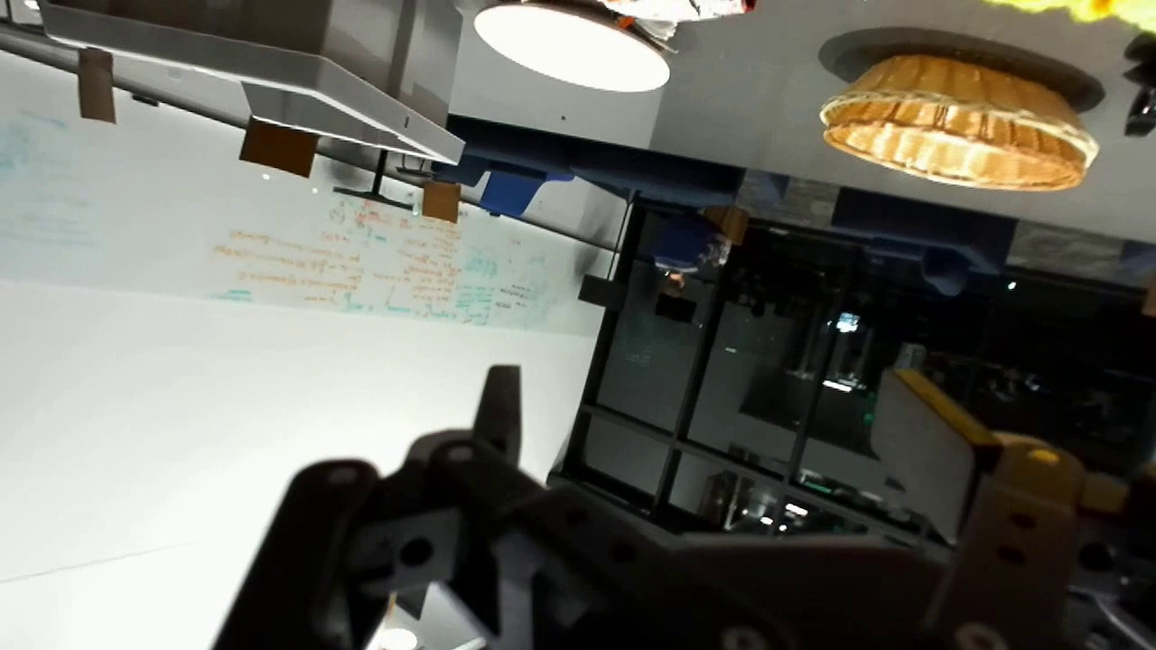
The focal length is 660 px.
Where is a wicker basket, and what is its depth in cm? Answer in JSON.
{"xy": [958, 121], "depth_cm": 53.0}
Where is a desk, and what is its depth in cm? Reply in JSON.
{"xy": [755, 87], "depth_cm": 75.2}
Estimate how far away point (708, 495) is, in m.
5.80
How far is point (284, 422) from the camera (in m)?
4.02
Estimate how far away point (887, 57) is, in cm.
59.6
